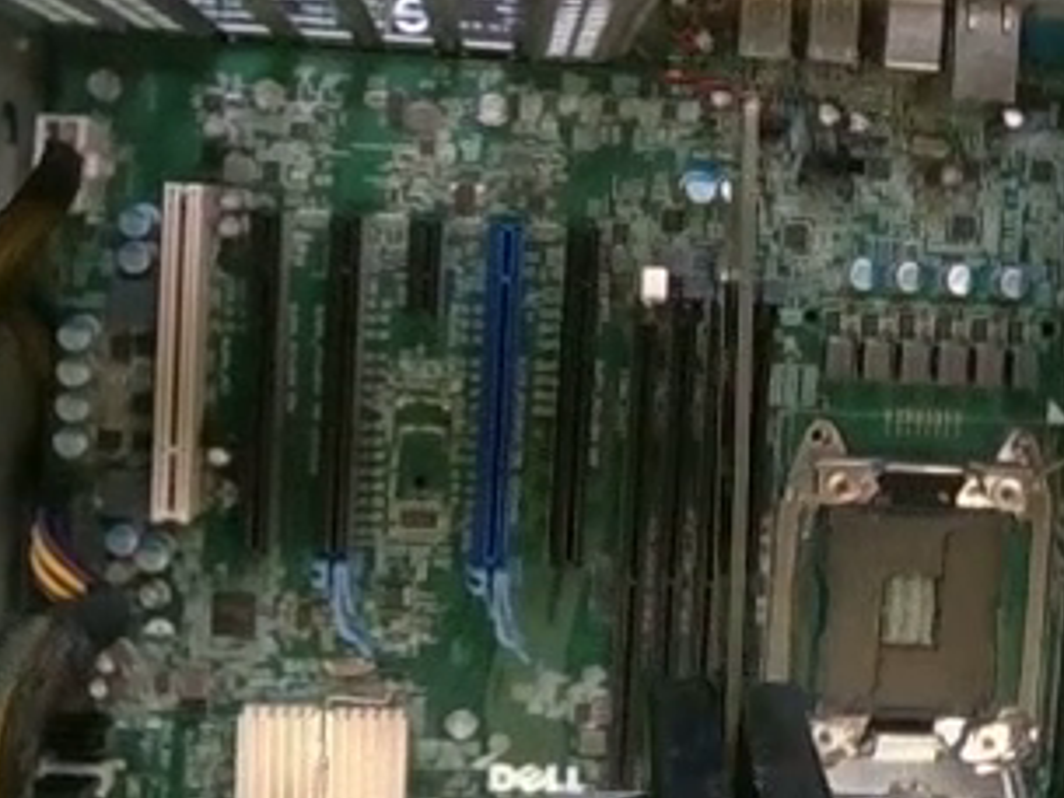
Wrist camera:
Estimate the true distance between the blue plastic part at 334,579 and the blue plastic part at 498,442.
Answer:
5.5 centimetres
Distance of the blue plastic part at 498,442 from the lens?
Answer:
35.9 centimetres
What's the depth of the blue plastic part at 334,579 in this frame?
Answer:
35.8 centimetres
